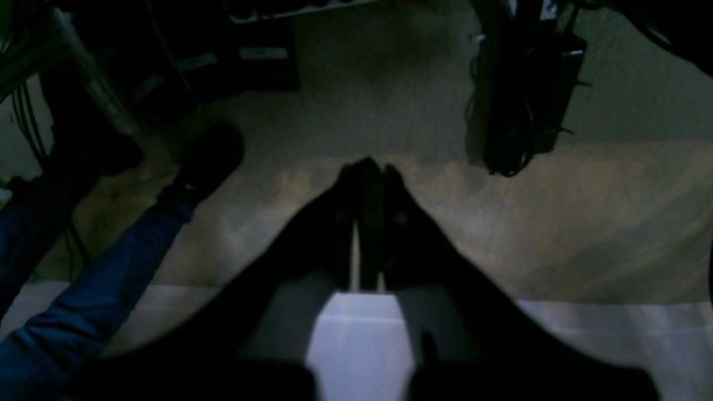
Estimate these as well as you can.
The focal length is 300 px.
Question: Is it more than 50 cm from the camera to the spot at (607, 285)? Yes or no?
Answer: yes

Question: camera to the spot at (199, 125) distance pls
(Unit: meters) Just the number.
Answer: 0.732

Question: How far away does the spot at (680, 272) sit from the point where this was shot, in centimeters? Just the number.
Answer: 85.1

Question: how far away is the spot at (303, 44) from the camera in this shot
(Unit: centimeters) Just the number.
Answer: 58.2

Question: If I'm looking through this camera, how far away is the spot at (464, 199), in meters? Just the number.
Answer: 0.779

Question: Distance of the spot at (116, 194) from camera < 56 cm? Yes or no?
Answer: no

